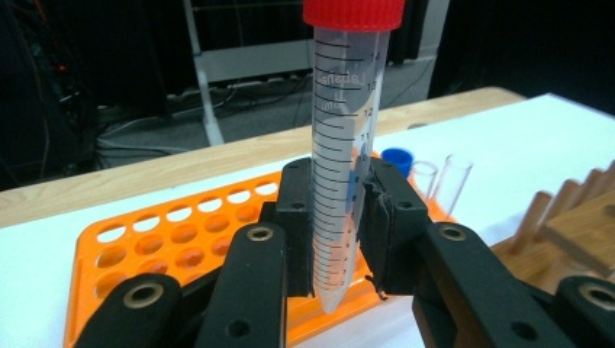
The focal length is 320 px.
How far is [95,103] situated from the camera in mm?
1719

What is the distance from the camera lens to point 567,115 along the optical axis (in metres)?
0.465

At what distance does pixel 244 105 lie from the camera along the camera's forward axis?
1938mm

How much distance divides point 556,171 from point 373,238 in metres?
0.376

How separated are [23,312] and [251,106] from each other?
1.775 meters

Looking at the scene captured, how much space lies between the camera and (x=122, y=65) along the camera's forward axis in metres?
1.477

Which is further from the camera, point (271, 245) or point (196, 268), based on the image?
point (196, 268)

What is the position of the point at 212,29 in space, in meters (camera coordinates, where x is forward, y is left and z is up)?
(1.743, 0.529, 0.807)

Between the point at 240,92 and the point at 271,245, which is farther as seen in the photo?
the point at 240,92

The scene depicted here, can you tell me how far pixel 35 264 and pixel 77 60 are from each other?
1785mm

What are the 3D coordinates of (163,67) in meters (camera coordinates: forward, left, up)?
(1.908, 0.879, 0.654)

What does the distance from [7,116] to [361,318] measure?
4.457 feet

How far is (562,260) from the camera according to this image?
17.9 centimetres

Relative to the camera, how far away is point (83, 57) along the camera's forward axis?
158.7 cm

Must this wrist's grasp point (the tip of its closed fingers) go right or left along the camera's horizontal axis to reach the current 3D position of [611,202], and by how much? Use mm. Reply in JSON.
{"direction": "right", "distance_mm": 170}

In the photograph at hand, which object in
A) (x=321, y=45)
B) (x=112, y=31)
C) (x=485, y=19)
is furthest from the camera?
(x=112, y=31)

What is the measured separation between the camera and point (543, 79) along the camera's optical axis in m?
1.032

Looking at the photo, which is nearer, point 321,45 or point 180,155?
point 321,45

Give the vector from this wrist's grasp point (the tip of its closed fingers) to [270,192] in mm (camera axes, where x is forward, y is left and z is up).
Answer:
(139, 39, -6)

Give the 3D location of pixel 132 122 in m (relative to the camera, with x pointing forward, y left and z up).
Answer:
(1.764, 0.984, 0.294)

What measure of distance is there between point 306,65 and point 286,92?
1.121 ft

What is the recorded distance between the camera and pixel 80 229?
28.2cm

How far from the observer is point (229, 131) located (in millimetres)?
1677

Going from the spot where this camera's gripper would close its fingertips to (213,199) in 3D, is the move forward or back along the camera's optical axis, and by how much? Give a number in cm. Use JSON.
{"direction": "forward", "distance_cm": 13.3}

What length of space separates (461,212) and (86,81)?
1.972m

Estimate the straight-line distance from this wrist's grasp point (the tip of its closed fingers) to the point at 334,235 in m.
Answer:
0.024

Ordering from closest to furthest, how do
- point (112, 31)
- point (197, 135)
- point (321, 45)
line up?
point (321, 45) < point (112, 31) < point (197, 135)
